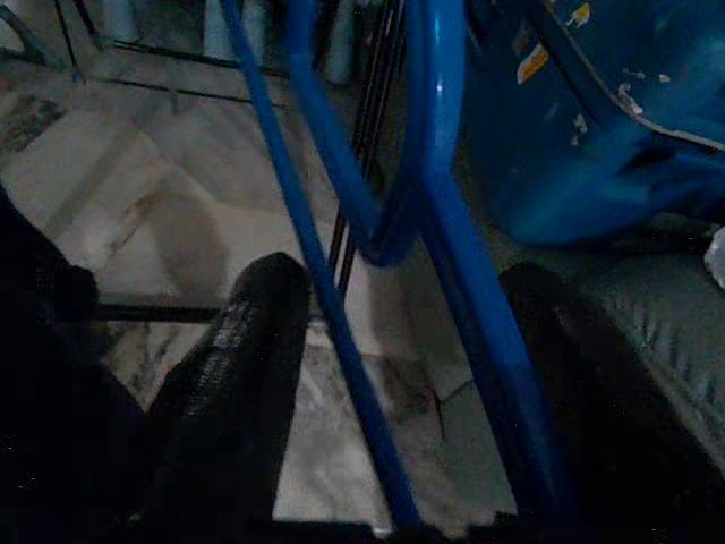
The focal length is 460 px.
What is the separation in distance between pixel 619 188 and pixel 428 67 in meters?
0.406

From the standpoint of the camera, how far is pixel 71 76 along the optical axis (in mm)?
1001

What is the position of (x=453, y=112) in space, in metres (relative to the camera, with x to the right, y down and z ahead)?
(0.015, -0.025, 0.076)

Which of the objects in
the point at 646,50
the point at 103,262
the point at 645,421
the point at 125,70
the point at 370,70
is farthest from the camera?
the point at 125,70

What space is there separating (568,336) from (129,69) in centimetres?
123.8

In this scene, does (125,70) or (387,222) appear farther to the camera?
(125,70)

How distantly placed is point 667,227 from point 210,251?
72.0 centimetres

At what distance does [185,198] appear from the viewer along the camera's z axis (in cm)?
91.2

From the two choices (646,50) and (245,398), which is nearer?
(245,398)

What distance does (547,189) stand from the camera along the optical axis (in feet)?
1.465

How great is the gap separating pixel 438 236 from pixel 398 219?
1.3cm

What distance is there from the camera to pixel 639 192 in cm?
42.0

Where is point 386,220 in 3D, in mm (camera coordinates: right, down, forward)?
(4, -9, 90)

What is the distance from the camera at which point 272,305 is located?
0.078 meters

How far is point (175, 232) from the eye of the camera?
0.868 meters

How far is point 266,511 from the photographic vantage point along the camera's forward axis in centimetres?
6.9

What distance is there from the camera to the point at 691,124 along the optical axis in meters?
0.358

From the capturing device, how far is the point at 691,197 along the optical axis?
0.426m

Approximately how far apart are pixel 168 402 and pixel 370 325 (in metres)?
0.815

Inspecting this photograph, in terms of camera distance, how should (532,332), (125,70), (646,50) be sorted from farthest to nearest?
(125,70), (646,50), (532,332)

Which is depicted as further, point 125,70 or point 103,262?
point 125,70

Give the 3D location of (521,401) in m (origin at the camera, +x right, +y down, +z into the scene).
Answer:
(0.022, 0.019, 0.064)

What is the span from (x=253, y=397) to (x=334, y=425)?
0.733 meters
